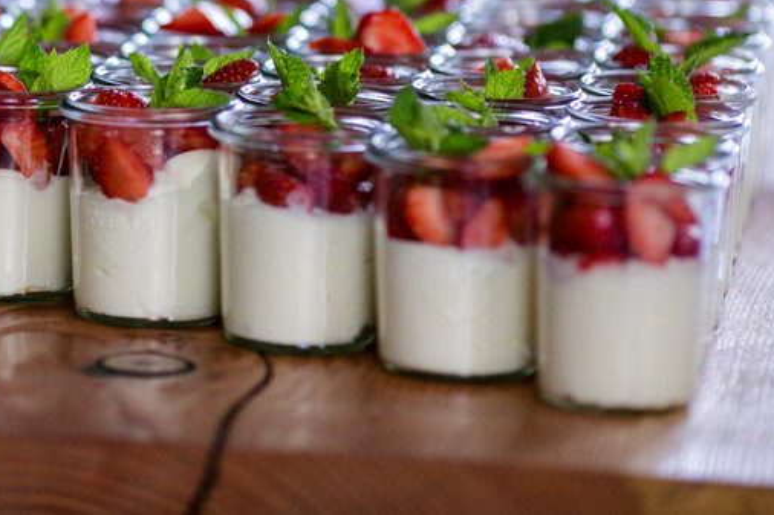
How long is the mint leaf sprig near <184, 78>, measured along its longest visible side? In m, please.
0.05
